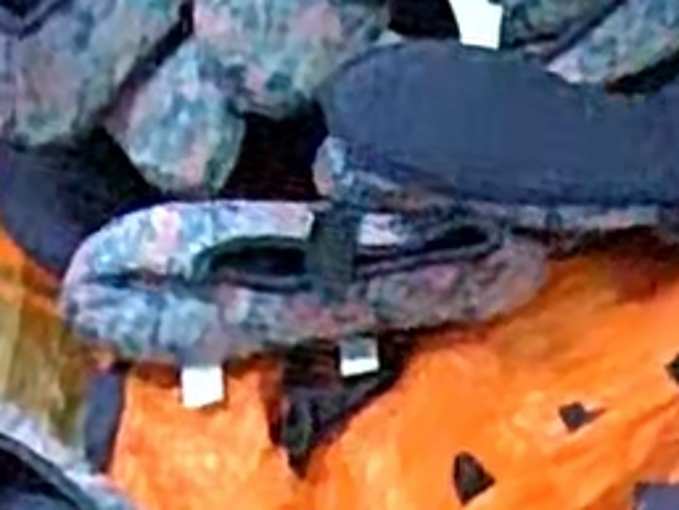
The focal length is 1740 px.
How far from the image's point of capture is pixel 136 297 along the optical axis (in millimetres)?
981

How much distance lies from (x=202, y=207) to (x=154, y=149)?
5.1 centimetres

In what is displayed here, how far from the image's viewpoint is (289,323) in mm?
965

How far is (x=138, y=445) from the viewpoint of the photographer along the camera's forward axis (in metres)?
0.991

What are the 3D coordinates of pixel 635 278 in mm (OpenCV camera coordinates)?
(170, 13, 994)

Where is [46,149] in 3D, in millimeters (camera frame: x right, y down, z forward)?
(-160, -58, 1009)

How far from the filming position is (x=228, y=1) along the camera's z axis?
0.992 meters

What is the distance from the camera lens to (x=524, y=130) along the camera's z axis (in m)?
1.003

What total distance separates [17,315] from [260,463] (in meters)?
0.187

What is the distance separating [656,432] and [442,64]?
0.242 m

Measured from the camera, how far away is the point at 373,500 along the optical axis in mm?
934

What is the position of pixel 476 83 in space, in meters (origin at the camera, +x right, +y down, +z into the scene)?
(0.079, -0.098, 1.001)

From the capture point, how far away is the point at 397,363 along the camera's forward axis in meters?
1.002

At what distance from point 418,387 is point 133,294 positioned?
0.536 feet

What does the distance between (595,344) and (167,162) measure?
0.264 m

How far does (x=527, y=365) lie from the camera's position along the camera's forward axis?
97.6 centimetres

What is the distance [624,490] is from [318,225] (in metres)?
0.225

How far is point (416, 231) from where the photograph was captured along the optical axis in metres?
0.981
